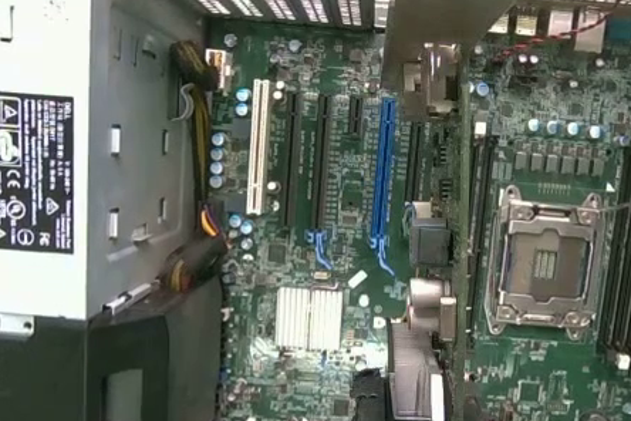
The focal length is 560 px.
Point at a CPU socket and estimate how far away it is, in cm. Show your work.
Pixel: (546, 245)
Edge pixels: (538, 325), (550, 206)
Size in the image = √((550 − 538)² + (325 − 206)²) = 120 px
Actual size ≈ 8.2 cm
Distance from the camera = focal length × actual size ÷ size in the image = 560 × 8.2 ÷ 120 = 38.3 cm
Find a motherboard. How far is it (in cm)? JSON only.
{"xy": [341, 194], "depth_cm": 37.4}
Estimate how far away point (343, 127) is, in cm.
36.9
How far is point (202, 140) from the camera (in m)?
0.355
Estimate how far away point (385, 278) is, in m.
0.382
